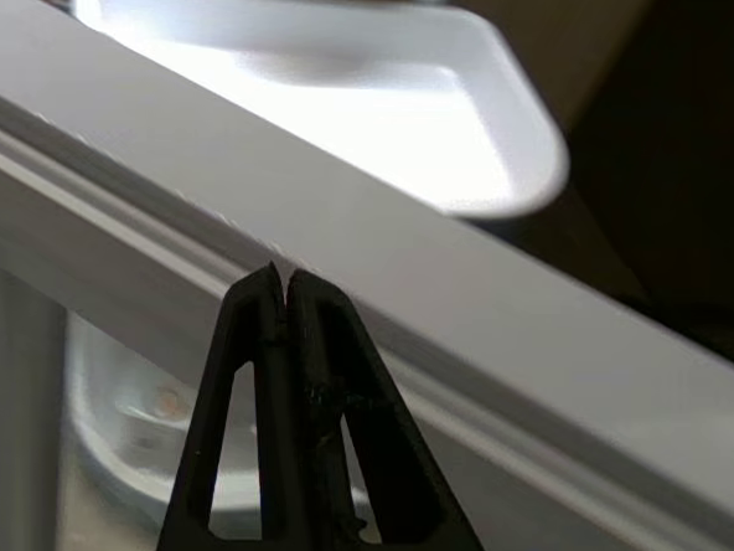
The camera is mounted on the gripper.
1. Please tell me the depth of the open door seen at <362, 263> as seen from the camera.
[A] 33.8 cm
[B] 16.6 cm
[B] 16.6 cm
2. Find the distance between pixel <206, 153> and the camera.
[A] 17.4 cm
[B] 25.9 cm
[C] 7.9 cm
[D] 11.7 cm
[A] 17.4 cm
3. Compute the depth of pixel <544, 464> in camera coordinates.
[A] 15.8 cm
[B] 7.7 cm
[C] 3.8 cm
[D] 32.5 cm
[A] 15.8 cm
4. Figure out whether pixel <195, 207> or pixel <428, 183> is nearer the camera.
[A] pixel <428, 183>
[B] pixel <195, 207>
[B] pixel <195, 207>
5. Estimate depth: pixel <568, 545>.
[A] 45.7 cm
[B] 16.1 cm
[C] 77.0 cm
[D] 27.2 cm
[B] 16.1 cm
